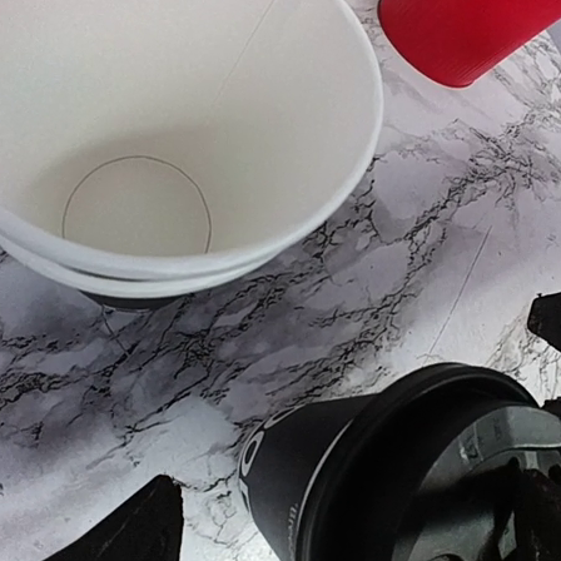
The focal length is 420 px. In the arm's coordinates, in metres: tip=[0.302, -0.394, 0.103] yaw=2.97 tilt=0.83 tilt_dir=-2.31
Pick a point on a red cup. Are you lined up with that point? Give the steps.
Red cup: at (455, 23)
Where the gripper would land, going straight down: (346, 501)
Error right in the image ≈ 0.117 m
Error up in the image ≈ 0.259 m
Image right, in the arm's axes = (cos(yaw), sin(yaw)) = (cos(2.97), sin(2.97)) = (-0.985, 0.171)
Image up, in the arm's axes = (-sin(yaw), cos(yaw)) = (-0.171, -0.985)
Move = error right × image right + error up × image up = 0.117 × (-0.985, 0.171) + 0.259 × (-0.171, -0.985) = (-0.160, -0.235) m
Goal = tip + move = (0.302, -0.394) + (-0.160, -0.235) = (0.142, -0.629) m
Distance to move = √((-0.160)² + (-0.235)²) = 0.284 m
Lined up (within 0.02 m)? 0.284 ≥ 0.02, so no
